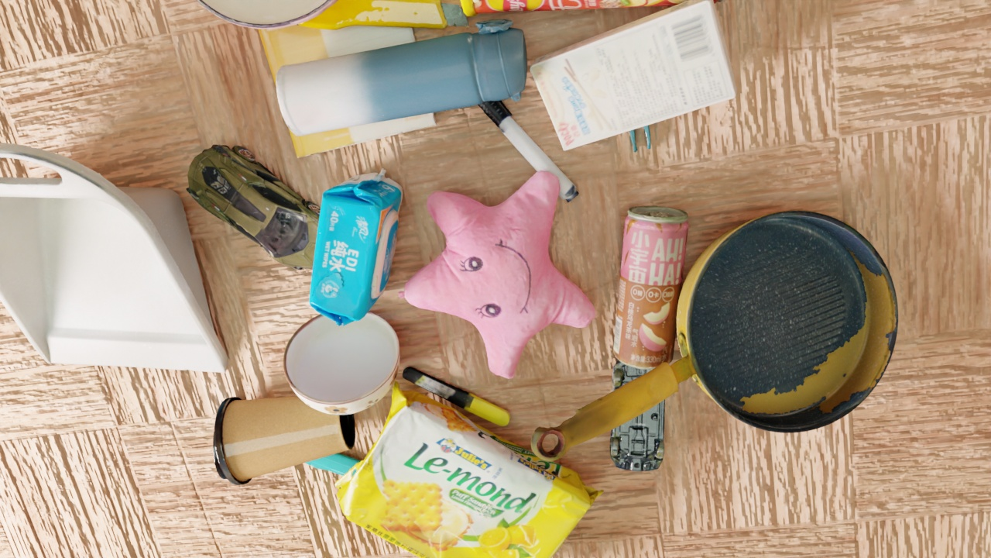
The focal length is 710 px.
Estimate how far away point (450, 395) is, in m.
0.745
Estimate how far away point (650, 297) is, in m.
0.641
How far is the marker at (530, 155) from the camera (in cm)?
66.6
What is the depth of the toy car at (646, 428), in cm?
72.0
